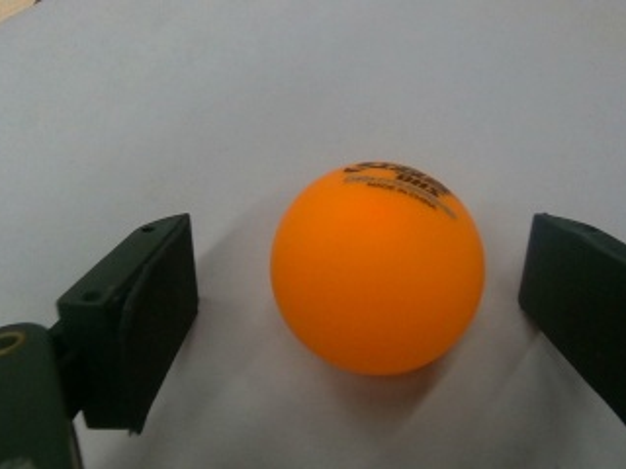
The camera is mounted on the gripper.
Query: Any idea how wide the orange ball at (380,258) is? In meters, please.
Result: approx. 0.038 meters
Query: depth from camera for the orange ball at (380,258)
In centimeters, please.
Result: approx. 6.9 centimeters
